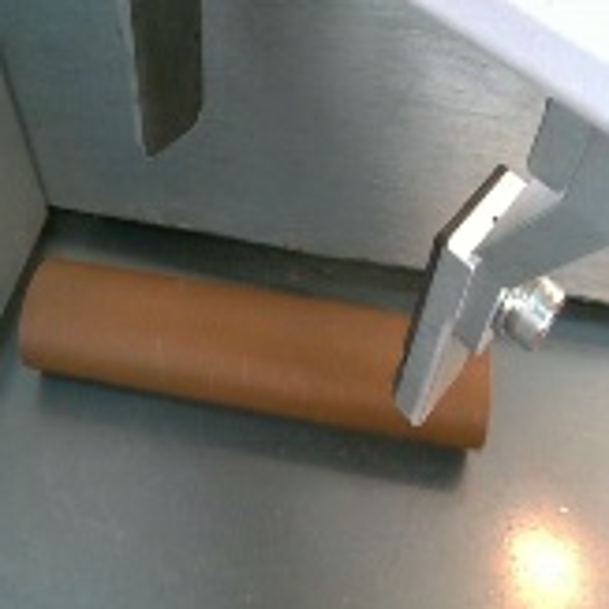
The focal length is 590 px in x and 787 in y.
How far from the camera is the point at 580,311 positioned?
0.232 metres

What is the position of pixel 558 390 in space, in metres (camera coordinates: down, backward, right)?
(0.023, -0.213, 0.088)

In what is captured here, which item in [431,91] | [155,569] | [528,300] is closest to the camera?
[528,300]

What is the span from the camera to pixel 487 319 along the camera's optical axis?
0.391 ft

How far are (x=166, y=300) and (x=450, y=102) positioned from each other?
0.116 meters

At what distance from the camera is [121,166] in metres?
0.226

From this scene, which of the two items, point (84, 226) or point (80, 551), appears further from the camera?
point (84, 226)

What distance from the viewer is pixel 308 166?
22.3cm

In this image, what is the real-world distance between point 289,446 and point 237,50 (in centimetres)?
11.3

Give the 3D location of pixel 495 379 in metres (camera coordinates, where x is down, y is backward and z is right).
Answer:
(0.020, -0.213, 0.067)

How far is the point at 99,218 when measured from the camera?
0.238 meters

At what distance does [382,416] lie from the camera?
18.1 cm

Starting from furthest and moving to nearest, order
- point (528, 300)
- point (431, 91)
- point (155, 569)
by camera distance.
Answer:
point (431, 91) → point (155, 569) → point (528, 300)

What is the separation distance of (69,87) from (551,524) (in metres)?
0.208

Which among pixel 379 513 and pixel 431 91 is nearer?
pixel 379 513

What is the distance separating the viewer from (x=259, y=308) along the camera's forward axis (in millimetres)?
190

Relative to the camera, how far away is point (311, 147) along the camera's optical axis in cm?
22.3

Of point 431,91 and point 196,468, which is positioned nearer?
point 196,468

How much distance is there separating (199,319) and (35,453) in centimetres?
6.4

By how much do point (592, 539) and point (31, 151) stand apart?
225 millimetres

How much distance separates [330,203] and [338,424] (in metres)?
0.068

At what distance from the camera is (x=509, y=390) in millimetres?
211

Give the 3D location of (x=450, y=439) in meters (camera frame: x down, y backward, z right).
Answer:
(0.031, -0.182, 0.044)
